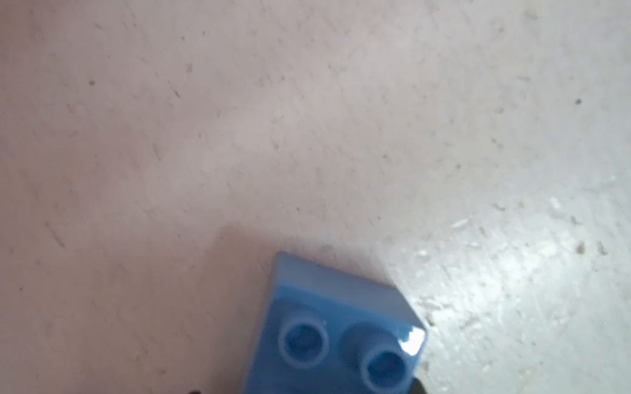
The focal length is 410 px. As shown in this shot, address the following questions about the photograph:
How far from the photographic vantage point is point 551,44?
3.76 inches

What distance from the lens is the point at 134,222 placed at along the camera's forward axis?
9.4cm

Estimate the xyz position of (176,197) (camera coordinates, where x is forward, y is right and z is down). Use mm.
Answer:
(94, -33, 0)

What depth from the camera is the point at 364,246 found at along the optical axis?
0.100 metres

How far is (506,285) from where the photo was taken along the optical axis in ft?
0.341

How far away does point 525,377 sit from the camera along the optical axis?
0.108 metres

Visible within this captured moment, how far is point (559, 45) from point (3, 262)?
138 mm

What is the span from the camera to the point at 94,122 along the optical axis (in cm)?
8.9

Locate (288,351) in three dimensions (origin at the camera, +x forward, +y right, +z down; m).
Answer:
(0.079, -0.006, 0.028)

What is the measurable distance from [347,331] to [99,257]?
61mm

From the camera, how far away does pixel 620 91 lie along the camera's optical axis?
9.9cm

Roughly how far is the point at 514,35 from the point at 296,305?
0.236 ft

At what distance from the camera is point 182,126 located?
0.091 metres

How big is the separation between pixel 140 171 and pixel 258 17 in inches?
1.69

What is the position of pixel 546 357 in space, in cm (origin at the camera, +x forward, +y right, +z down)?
(10.8, 5.5, 3.6)

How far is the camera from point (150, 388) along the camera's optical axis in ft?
0.331

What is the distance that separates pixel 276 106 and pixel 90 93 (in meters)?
0.044

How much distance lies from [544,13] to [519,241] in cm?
4.7
